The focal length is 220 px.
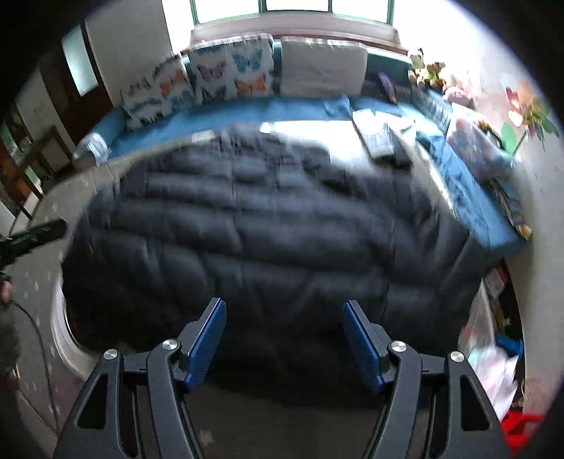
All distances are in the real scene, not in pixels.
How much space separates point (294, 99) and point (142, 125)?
1.255 m

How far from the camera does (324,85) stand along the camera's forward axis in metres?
1.358

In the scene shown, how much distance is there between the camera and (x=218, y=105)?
4.401ft

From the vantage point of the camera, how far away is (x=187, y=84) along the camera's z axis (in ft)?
4.255

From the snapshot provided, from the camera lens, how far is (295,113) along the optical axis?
1.225m

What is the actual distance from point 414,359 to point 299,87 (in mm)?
1829

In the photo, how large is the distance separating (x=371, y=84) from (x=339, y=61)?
1.229 feet

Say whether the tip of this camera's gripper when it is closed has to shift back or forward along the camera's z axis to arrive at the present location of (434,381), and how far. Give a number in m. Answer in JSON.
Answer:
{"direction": "back", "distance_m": 0.073}

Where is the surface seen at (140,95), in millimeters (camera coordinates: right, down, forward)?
(-1205, -1253, 1205)

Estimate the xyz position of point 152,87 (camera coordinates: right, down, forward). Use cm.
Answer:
(-108.4, -129.8, 120.2)

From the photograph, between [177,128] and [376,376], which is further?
[177,128]

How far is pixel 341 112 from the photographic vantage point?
1212 mm

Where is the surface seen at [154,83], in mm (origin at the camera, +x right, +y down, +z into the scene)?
(-1068, -1334, 1184)

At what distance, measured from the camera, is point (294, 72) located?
1.315 metres

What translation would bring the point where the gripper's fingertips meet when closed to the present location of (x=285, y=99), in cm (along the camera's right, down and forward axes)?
(1.6, -111.0, 122.6)

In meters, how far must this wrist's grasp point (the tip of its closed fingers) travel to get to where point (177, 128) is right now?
1.512

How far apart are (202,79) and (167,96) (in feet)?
1.080

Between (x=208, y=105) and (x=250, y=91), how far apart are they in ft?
1.135

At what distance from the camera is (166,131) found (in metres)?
1.184

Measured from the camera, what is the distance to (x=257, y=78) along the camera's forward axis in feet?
4.310

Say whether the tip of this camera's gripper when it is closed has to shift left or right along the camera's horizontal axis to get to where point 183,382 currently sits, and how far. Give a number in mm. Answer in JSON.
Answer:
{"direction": "left", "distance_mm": 36}

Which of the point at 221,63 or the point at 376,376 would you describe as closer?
the point at 376,376

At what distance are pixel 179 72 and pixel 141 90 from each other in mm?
369

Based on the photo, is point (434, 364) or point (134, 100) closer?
point (434, 364)

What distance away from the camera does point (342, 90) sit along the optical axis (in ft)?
4.566
